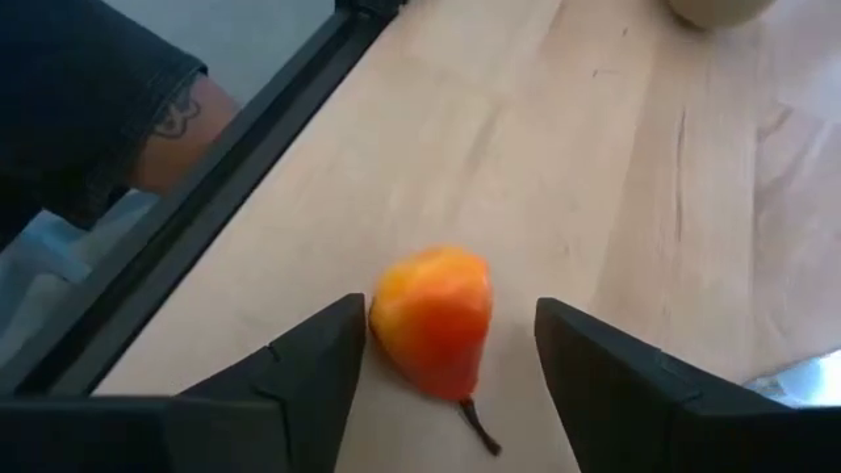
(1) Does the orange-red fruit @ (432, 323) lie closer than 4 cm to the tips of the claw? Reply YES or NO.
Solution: YES
